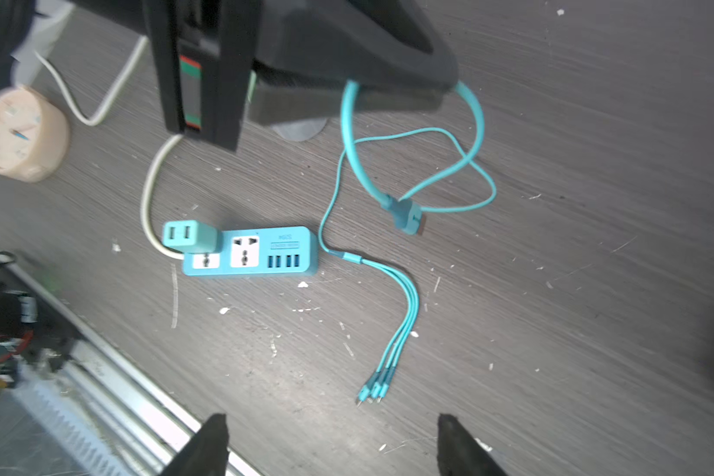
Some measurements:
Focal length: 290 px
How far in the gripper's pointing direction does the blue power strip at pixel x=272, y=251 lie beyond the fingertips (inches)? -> Approximately 9.3 inches
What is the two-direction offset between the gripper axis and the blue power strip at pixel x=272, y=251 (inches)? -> Left: 3.4 inches, then down: 1.9 inches
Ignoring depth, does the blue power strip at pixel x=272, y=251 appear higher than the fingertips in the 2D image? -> Yes
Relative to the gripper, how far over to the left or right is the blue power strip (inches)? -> Left: 3.4 inches
